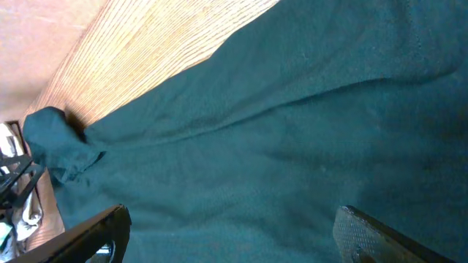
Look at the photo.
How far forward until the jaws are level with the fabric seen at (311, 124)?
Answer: 0.088 m
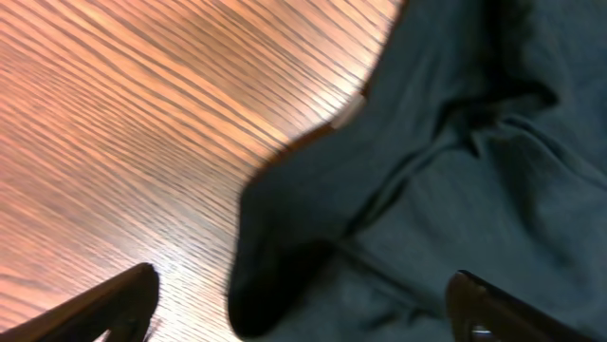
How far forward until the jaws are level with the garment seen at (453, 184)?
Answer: 0.104 m
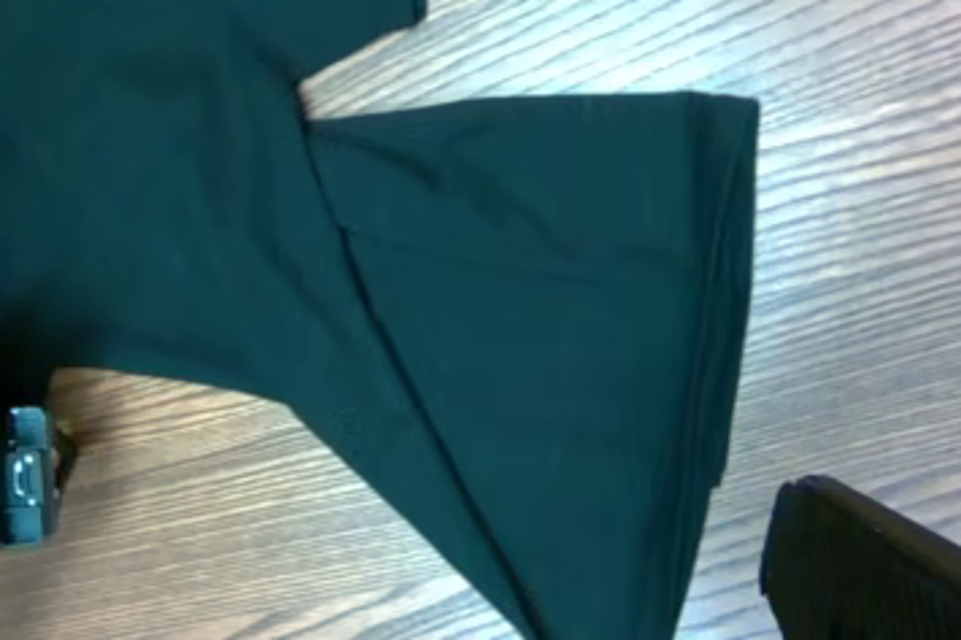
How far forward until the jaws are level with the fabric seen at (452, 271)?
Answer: 0.332 m
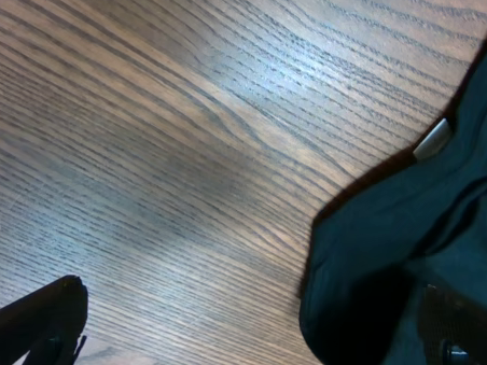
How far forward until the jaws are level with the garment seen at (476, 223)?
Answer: 0.112 m
